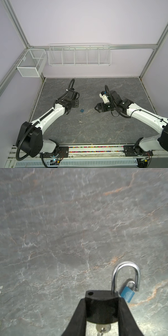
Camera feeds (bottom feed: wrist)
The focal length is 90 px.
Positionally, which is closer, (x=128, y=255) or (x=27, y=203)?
(x=128, y=255)

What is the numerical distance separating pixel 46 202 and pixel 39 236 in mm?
88

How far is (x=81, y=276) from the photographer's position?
22.1 cm

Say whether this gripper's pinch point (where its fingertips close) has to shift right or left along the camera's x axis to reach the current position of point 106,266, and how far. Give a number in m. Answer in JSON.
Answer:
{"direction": "right", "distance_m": 0.039}

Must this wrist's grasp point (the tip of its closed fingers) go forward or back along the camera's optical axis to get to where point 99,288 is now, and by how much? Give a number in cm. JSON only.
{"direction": "forward", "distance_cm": 11.8}

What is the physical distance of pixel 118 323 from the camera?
85 mm

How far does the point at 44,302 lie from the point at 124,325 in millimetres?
204

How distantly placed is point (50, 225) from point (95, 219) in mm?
112

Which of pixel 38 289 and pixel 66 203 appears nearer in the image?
pixel 38 289

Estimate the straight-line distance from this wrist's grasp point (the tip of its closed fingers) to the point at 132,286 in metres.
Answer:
0.145

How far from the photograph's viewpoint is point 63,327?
210 millimetres

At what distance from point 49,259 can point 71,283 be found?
0.242ft

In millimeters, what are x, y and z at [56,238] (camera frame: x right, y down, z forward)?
(-64, -32, 245)

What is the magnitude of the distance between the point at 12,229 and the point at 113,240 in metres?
0.249

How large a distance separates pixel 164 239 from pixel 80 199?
0.236 metres

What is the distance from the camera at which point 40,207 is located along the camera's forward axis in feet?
0.865

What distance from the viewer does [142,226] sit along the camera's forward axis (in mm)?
219

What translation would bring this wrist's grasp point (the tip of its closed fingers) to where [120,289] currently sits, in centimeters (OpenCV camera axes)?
(6.7, 2.9, 11.1)

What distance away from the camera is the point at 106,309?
8.4 centimetres

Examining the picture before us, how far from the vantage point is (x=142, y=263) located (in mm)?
205

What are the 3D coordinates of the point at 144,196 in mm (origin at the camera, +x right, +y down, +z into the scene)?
(165, -141, 231)

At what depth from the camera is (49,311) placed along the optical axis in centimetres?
22.0

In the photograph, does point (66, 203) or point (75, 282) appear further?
point (66, 203)

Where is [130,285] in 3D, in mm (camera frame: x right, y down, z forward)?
(107, 72, 202)

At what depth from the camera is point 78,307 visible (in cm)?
8.1
